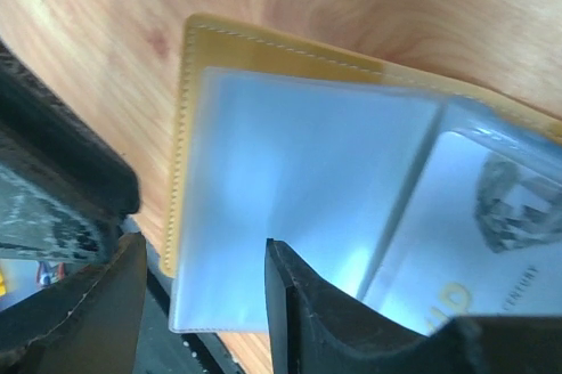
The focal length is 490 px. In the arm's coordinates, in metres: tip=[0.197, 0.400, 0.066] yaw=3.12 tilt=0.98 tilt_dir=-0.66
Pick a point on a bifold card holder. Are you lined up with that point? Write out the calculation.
Bifold card holder: pixel (450, 201)
Spot straight below the gripper: (205, 244)
Error right in the picture ≈ 0.056 m
Error up in the picture ≈ 0.021 m
Picture right, in the arm's axes = (cos(yaw), sin(yaw)) = (cos(3.12), sin(3.12)) = (-1.000, 0.022)
Picture up, in the arm's axes = (-sin(yaw), cos(yaw)) = (-0.022, -1.000)
Move = error right * picture right + error up * picture up = 0.056 * (-1.000, 0.022) + 0.021 * (-0.022, -1.000) = (-0.056, -0.020) m
Target = tip + move = (0.197, 0.400) + (-0.056, -0.020) = (0.141, 0.380) m
Length of the move = sqrt((-0.056)^2 + (-0.020)^2) = 0.059 m
Lined up (within 0.02 m)? 0.059 >= 0.02, so no
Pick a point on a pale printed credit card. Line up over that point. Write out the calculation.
Pale printed credit card: pixel (507, 246)
Spot straight below the gripper: (205, 244)
Error right in the picture ≈ 0.071 m
Error up in the picture ≈ 0.015 m
Picture right, in the arm's axes = (cos(yaw), sin(yaw)) = (cos(3.12), sin(3.12)) = (-1.000, 0.022)
Picture up, in the arm's axes = (-sin(yaw), cos(yaw)) = (-0.022, -1.000)
Move = error right * picture right + error up * picture up = 0.071 * (-1.000, 0.022) + 0.015 * (-0.022, -1.000) = (-0.071, -0.013) m
Target = tip + move = (0.197, 0.400) + (-0.071, -0.013) = (0.126, 0.387) m
Length of the move = sqrt((-0.071)^2 + (-0.013)^2) = 0.072 m
Lined up to begin with (within 0.02 m)? 0.072 >= 0.02, so no
